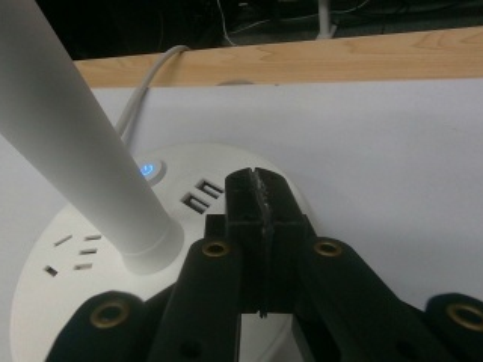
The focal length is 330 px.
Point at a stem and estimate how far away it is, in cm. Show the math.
Location: (43, 122)
Edges: (18, 149), (86, 83)
Size in the image = √((86 − 18)² + (149 − 83)²) = 95 px
Physical size ≈ 2.2 cm
Distance = focal length × physical size ÷ size in the image = 330 × 2.2 ÷ 95 = 7.6 cm
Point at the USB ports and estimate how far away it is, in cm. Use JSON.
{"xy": [203, 195], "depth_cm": 13.2}
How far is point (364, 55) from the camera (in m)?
0.262
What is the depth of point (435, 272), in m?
0.121
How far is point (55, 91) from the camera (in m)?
0.068
